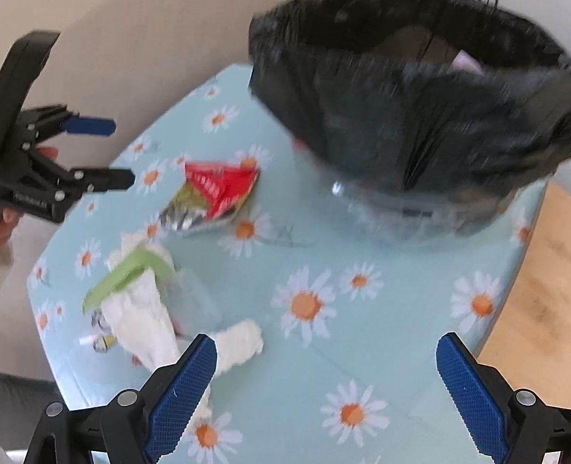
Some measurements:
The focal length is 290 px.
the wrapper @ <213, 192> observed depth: 34.0 cm
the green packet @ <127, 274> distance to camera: 22.5 cm
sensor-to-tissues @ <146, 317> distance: 20.1 cm
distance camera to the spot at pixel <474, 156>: 10.8 cm
